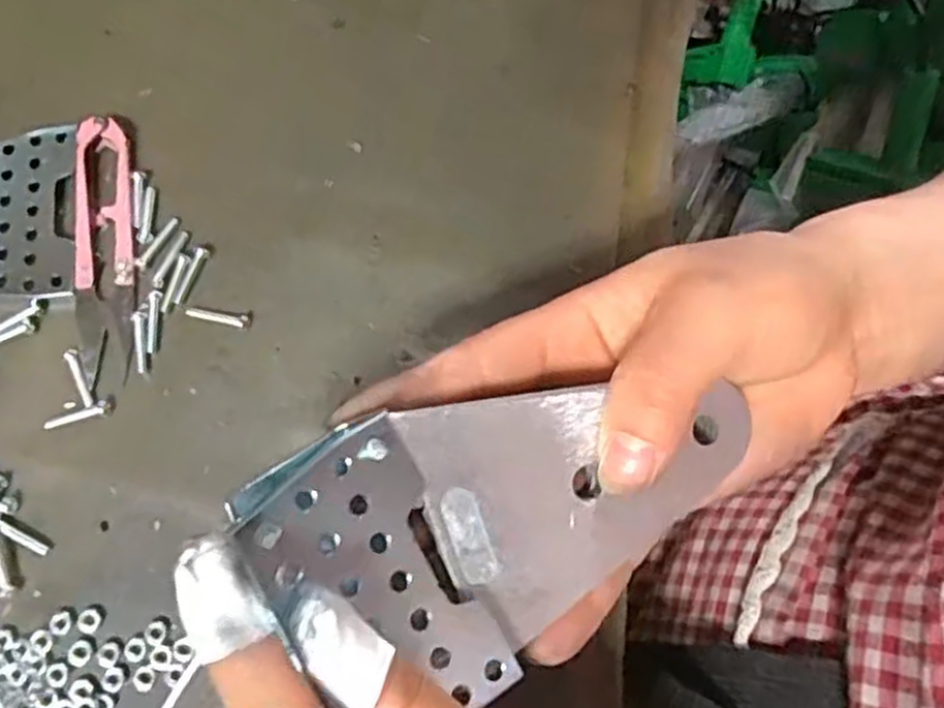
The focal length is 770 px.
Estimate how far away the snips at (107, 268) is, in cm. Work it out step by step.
Edge pixels: (98, 116), (98, 387)
Actual size ≈ 10.0 cm
Apparent size = 387 − 116 = 271 px
Depth = focal length × actual size / apparent size = 770 × 10.0 / 271 = 28.4 cm
